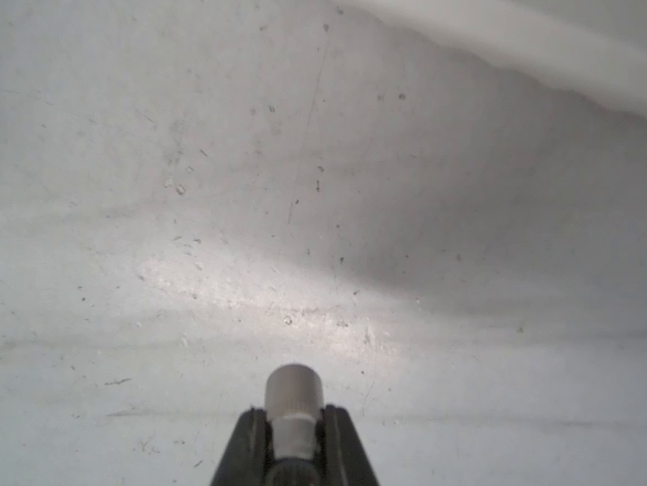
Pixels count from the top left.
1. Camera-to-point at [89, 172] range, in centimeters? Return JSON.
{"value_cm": 13.4}
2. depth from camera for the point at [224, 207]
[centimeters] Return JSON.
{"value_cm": 13.3}
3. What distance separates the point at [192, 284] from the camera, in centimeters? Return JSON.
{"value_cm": 14.3}
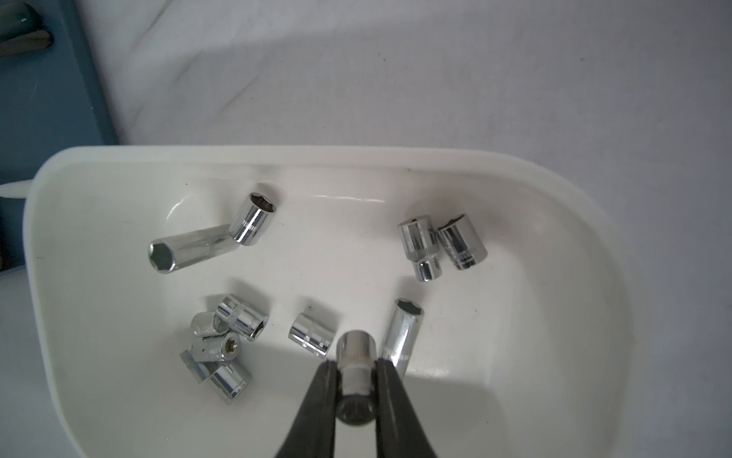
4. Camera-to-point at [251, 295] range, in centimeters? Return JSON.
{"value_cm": 17.0}
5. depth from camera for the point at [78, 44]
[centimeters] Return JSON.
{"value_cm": 17.2}
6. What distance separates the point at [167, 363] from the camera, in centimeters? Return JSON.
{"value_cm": 18.0}
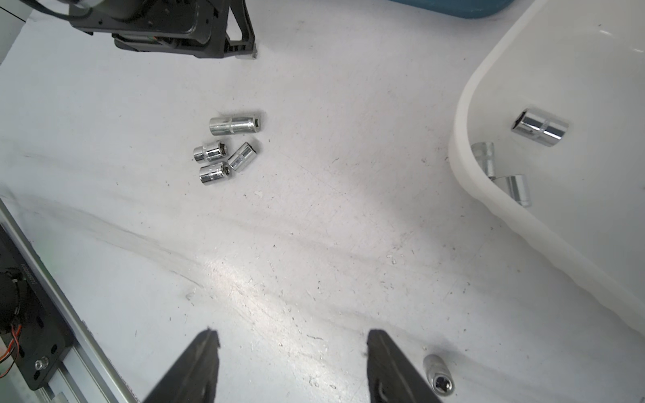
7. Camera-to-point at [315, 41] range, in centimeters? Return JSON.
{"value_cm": 25.3}
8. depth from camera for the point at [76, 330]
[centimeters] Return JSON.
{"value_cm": 27.1}
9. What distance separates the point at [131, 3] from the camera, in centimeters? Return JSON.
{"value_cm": 11.8}
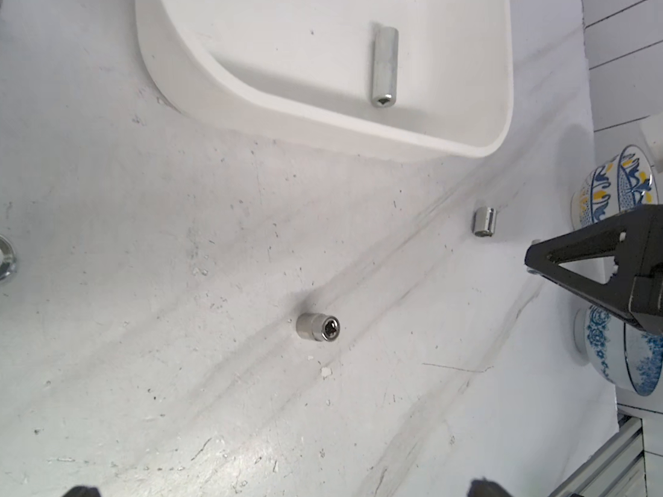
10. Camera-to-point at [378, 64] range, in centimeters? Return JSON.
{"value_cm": 29.8}
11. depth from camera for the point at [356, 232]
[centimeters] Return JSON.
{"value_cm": 29.1}
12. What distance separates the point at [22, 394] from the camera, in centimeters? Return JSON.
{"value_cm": 15.2}
